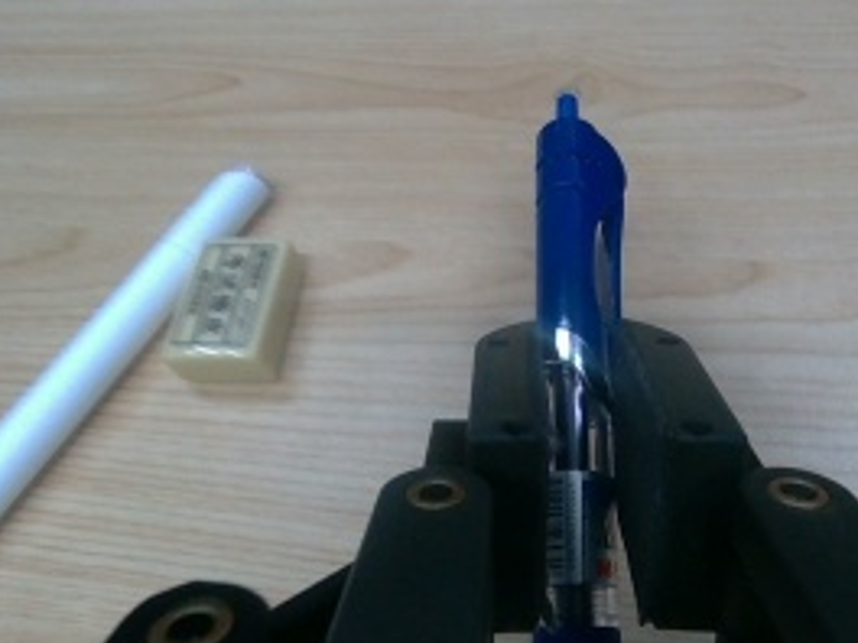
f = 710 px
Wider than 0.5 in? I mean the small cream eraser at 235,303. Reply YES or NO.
YES
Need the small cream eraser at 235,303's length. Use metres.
0.034 m
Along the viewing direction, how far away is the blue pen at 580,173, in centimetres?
12.3 cm
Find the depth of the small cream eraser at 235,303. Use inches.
6.1 in
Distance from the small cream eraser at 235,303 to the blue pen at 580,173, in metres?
0.082 m
